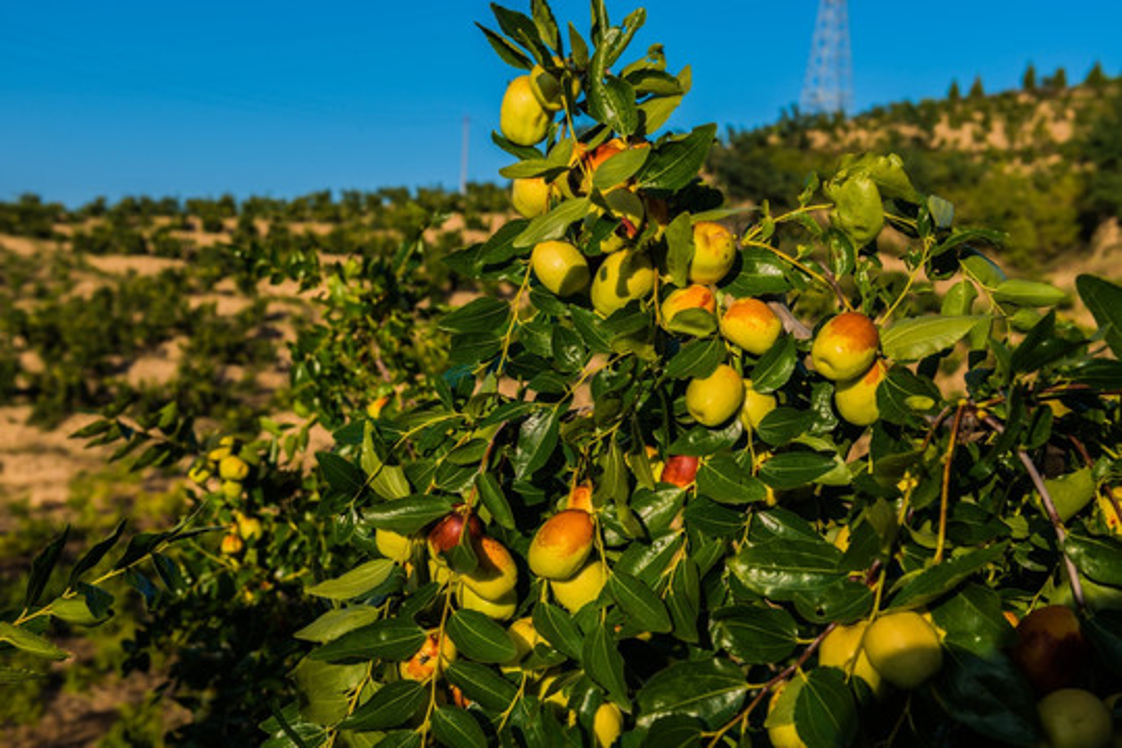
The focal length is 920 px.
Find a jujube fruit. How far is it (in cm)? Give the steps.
Position in the image: (1050, 647)
Opposite edges: (1046, 692), (1052, 605)
Size in the image = √((1052 - 1046)² + (692 - 605)²) = 87 px
Real size ≈ 3.5 cm
Distance = focal length × real size / size in the image = 920 × 3.5 / 87 = 37.0 cm
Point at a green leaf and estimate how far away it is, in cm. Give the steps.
Position in the image: (944, 576)
Opposite edges: (890, 605), (1006, 545)
Size in the image = √((1006 - 890)² + (605 - 545)²) = 131 px
Real size ≈ 5.0 cm
Distance = focal length × real size / size in the image = 920 × 5.0 / 131 = 35.1 cm
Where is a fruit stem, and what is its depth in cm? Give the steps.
Position in the image: (1050, 514)
Opposite edges: (992, 416), (1085, 609)
Size in the image = √((1085 - 992)² + (609 - 416)²) = 214 px
Real size ≈ 8.8 cm
Distance = focal length × real size / size in the image = 920 × 8.8 / 214 = 37.8 cm
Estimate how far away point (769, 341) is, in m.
0.46
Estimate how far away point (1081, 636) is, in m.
0.36
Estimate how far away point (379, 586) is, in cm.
49.2
